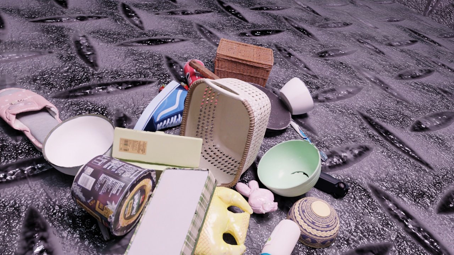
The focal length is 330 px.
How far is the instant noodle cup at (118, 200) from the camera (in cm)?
62.2
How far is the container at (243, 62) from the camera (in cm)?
110.7
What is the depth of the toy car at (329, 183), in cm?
80.4
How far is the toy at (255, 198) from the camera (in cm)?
73.1
